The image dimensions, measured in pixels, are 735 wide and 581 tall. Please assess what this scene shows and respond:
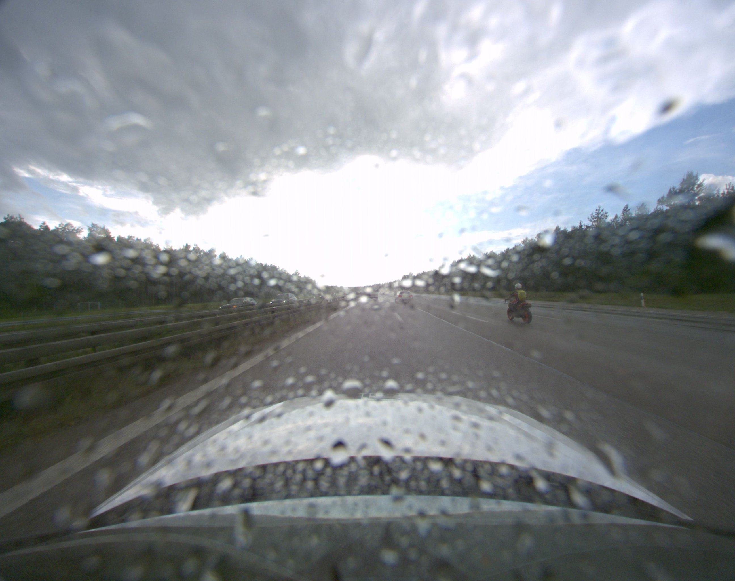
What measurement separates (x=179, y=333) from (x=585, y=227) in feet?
178

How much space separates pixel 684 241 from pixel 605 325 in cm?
3123

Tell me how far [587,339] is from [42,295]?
6145cm

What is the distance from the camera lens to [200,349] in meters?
6.72

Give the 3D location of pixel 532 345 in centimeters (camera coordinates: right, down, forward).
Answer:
(408, 143, 702)

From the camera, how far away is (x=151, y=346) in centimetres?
503

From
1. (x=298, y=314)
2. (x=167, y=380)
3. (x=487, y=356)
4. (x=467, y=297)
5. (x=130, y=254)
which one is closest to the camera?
(x=167, y=380)

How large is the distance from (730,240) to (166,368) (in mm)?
46536

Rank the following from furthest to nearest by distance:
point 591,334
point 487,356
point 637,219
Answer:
point 637,219 > point 591,334 > point 487,356

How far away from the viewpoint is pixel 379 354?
6578 mm

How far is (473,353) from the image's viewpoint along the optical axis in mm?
6317

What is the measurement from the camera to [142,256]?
5462 centimetres

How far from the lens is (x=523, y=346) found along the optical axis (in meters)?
6.99

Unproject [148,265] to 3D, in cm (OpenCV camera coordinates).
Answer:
(-4657, -474, 5713)

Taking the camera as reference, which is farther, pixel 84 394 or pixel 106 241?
pixel 106 241

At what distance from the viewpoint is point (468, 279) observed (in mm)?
79807

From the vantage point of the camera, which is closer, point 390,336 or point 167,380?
point 167,380

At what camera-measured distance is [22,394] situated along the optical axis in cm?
322

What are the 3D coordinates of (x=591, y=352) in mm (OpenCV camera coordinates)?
(4981, 1436, 6261)

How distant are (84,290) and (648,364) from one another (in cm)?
7833

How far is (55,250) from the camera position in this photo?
4533 cm

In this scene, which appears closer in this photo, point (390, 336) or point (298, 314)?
point (390, 336)

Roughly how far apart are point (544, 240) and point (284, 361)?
52.2 meters
